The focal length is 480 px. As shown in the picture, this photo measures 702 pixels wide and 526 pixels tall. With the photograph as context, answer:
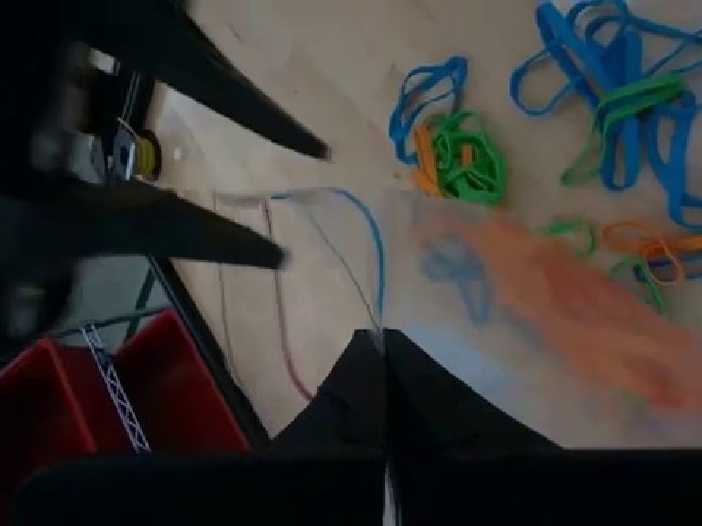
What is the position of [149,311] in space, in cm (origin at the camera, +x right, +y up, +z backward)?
(-60.5, -14.7, -140.9)

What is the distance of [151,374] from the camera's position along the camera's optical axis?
54.06 inches

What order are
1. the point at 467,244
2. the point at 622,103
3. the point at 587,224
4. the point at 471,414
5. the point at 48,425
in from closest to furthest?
the point at 471,414 → the point at 622,103 → the point at 587,224 → the point at 467,244 → the point at 48,425

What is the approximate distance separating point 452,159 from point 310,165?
151 mm

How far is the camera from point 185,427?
131.1 centimetres

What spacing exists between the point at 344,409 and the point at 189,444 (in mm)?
1383

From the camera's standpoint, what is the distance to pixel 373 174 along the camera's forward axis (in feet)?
1.23

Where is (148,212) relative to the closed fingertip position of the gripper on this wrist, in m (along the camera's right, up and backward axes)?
(-0.071, 0.036, -0.035)

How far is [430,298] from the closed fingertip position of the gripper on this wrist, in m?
0.25

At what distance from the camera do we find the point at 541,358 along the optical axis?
307 mm

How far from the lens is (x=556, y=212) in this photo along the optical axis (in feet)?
0.94

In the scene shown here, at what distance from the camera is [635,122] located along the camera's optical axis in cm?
24.5

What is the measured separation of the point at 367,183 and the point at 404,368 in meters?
0.31

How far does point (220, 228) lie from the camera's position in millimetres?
150

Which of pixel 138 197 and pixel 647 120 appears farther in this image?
pixel 647 120

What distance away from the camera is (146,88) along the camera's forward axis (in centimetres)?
58.1

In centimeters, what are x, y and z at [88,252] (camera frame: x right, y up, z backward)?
(-7.9, 0.3, -14.1)

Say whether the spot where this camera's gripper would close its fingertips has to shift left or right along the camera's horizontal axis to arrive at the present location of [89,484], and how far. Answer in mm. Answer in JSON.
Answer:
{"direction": "left", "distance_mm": 28}

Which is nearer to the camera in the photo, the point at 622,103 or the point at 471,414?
the point at 471,414

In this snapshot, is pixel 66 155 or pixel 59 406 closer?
pixel 66 155

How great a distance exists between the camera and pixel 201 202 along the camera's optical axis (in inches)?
21.72

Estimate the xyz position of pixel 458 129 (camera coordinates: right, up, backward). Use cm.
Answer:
(7.2, 9.0, -31.9)

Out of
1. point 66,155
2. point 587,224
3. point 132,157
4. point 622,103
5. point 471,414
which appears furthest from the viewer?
point 132,157

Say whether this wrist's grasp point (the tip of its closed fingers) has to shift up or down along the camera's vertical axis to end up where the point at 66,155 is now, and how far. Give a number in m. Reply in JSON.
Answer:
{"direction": "up", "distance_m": 0.054}

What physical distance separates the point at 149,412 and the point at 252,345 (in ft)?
2.93

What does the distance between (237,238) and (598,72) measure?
21.5 centimetres

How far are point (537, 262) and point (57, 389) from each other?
1.32m
